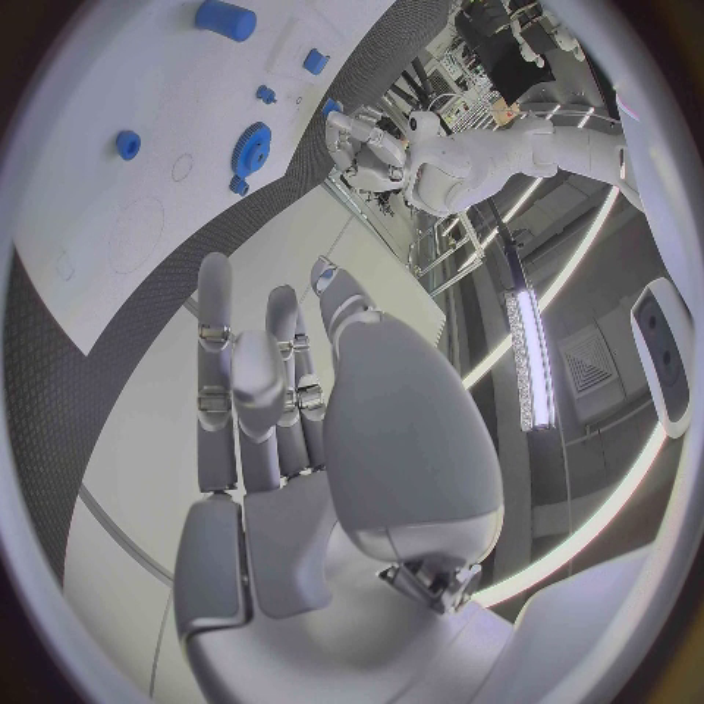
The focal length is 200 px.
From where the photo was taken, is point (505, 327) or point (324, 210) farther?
point (505, 327)

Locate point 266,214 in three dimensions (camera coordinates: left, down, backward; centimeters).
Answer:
(20.1, -28.0, -43.4)

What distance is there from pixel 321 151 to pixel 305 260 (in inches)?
34.35

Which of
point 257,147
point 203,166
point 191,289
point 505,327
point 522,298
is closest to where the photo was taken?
point 203,166

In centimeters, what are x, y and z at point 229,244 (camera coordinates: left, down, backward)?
(23.8, -17.9, -34.5)

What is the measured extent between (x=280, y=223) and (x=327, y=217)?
405mm

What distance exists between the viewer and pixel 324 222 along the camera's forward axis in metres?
1.334

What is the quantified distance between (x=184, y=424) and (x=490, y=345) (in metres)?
3.028

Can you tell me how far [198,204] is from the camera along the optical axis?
6.78 inches

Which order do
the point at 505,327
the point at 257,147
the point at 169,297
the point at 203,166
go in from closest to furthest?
the point at 203,166
the point at 257,147
the point at 169,297
the point at 505,327

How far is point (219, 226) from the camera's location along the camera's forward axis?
0.266 meters

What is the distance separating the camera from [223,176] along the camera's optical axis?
0.180 m

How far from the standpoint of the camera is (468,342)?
2.457 meters

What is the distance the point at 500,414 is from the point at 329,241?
7.729ft

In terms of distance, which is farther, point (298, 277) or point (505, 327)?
point (505, 327)

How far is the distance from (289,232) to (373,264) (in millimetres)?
605

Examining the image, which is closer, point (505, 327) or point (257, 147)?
point (257, 147)

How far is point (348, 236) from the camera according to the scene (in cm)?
135.0

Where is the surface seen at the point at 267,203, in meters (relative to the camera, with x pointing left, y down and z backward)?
(0.180, -0.277, -0.389)

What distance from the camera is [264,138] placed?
177 mm

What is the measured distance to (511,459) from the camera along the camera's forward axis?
159.3 centimetres

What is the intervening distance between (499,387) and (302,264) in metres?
2.430

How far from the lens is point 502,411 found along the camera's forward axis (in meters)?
1.872
